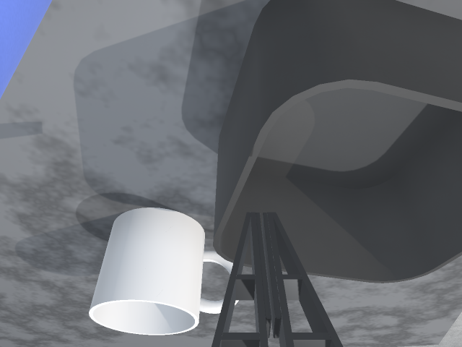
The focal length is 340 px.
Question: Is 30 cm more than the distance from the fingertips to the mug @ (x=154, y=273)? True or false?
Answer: true

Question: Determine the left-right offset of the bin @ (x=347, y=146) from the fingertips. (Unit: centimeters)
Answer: right 6.7 cm

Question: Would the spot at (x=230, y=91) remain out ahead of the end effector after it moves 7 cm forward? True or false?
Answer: true

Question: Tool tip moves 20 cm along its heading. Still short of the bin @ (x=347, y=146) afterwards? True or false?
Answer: false

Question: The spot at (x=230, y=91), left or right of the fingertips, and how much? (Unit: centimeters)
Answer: left 1.1 cm

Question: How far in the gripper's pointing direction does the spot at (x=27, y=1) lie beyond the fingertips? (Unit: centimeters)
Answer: roughly 0.9 cm

